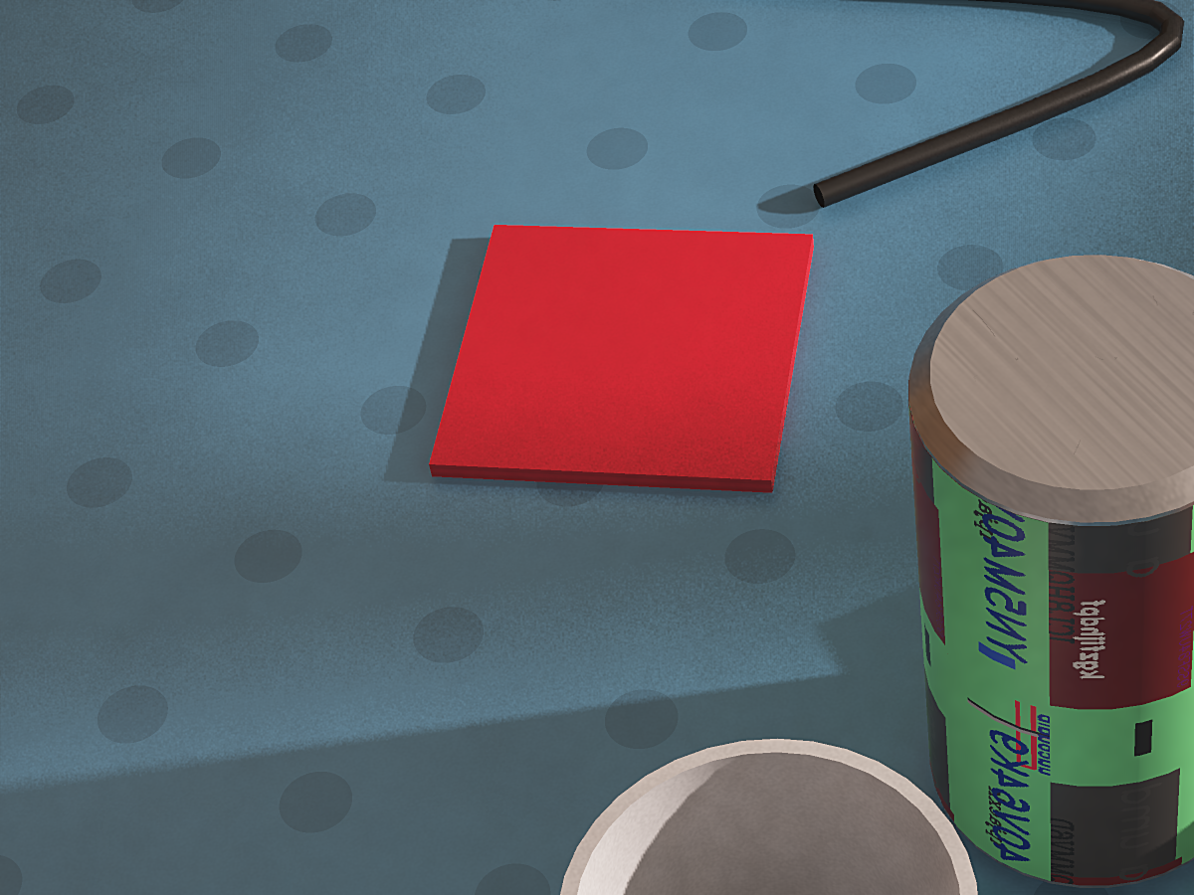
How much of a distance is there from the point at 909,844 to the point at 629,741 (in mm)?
121

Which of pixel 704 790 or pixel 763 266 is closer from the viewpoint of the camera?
pixel 704 790

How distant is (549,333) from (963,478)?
214 millimetres

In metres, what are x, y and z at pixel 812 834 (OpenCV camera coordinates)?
(0.040, 0.071, 0.534)

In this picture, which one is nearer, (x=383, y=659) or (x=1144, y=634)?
(x=1144, y=634)

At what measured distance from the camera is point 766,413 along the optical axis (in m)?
0.682

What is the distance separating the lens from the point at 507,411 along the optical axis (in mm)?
692

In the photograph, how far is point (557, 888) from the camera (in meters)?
0.605

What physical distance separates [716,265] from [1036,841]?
7.69 inches

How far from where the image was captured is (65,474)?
2.303 feet

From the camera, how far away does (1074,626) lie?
1.715 ft

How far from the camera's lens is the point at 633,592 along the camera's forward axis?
0.656m

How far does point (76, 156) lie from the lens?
78.1 centimetres

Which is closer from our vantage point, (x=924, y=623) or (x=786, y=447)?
(x=924, y=623)

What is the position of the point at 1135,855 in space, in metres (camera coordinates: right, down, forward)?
(0.107, 0.081, 0.576)

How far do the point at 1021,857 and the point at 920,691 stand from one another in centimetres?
5.5

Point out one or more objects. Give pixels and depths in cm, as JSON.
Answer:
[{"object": "can", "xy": [1061, 566], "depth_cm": 51.1}]

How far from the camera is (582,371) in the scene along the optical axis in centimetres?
69.8
